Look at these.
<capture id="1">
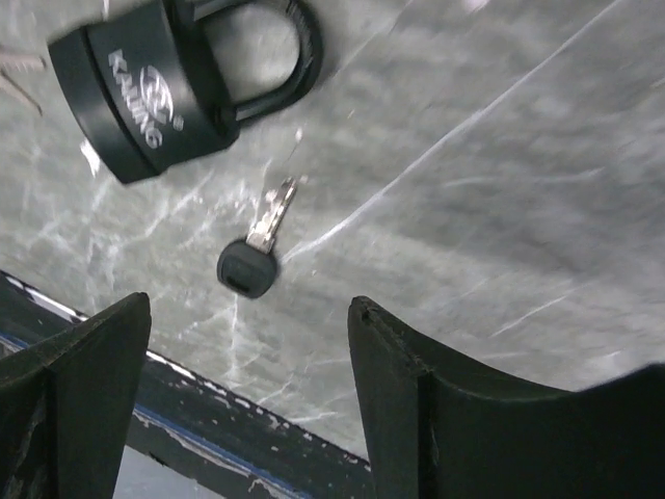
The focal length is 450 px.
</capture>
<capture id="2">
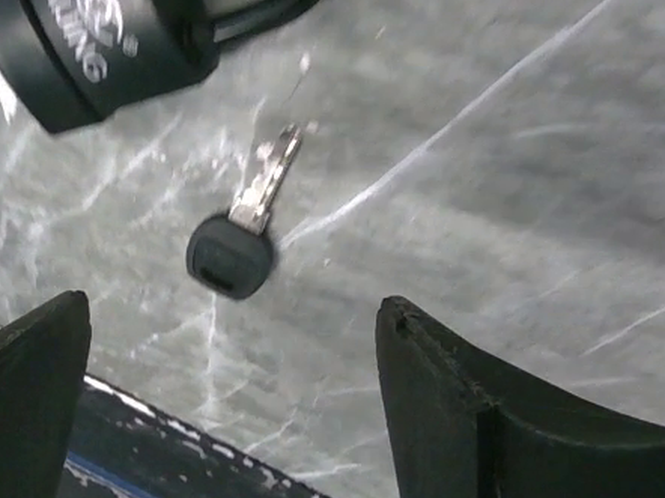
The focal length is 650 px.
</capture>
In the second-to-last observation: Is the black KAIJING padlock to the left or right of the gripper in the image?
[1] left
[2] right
[1]
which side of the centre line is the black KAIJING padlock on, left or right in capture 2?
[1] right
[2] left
[2]
